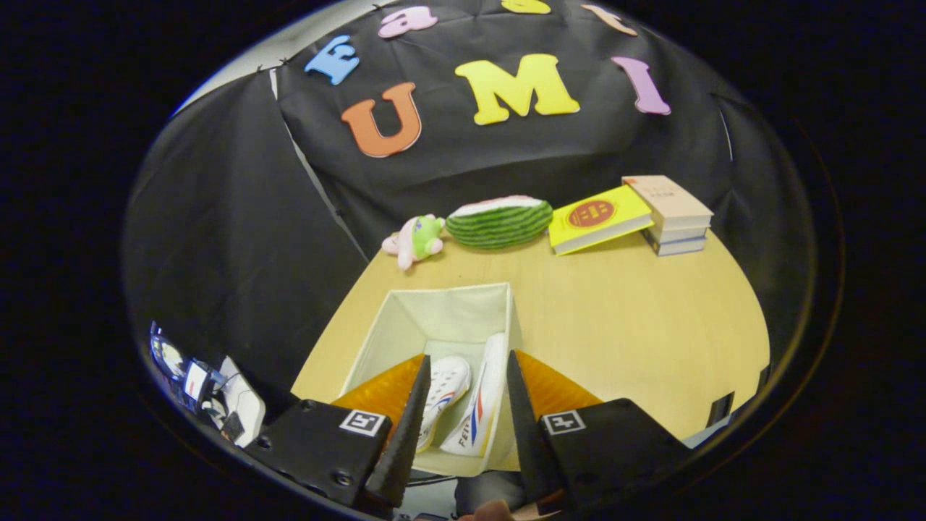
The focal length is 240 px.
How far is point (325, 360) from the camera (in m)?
0.51
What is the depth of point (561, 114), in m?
0.59
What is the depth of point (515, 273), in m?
0.59
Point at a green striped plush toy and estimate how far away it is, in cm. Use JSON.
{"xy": [496, 223], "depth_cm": 60.0}
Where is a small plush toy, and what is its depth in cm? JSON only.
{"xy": [416, 243], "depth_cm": 69.5}
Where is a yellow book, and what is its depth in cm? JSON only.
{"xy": [605, 215], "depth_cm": 52.8}
